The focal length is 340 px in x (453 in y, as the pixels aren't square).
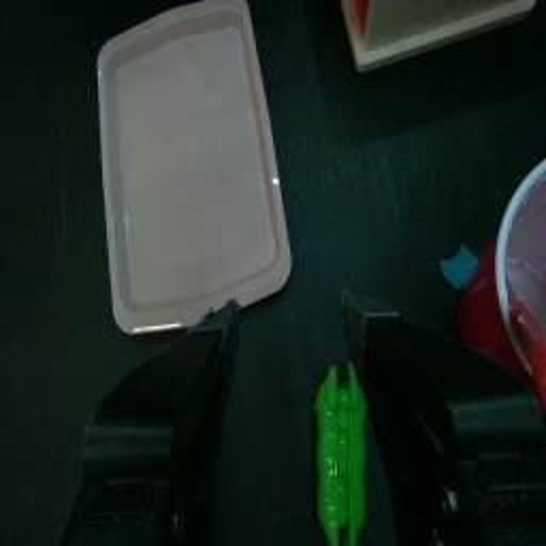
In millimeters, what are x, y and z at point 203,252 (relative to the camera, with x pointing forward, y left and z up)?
(294, 62, 12)

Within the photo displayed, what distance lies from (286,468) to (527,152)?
27.6cm

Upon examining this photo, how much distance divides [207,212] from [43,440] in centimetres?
19.8

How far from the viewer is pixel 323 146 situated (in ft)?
0.989

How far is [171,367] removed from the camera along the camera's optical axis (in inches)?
3.67

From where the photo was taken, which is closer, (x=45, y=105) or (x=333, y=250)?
(x=333, y=250)

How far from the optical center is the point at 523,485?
68 mm

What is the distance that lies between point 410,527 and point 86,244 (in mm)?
311

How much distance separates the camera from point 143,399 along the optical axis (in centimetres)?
8.0

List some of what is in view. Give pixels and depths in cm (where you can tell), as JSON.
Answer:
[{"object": "green pea pod", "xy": [338, 444], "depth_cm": 22.7}, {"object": "red cup", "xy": [525, 278]}, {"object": "tray", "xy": [193, 161], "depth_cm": 31.4}]

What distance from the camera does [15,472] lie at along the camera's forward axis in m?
0.271

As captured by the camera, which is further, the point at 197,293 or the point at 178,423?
the point at 197,293

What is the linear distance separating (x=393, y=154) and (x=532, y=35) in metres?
0.153

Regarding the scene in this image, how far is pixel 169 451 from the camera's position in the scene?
2.86 inches

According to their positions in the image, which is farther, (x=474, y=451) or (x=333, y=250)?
(x=333, y=250)

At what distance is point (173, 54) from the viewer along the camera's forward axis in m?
0.343

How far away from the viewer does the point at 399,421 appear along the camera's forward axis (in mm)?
107

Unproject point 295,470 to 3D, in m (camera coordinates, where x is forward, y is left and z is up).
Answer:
(0.249, -0.015, -0.111)
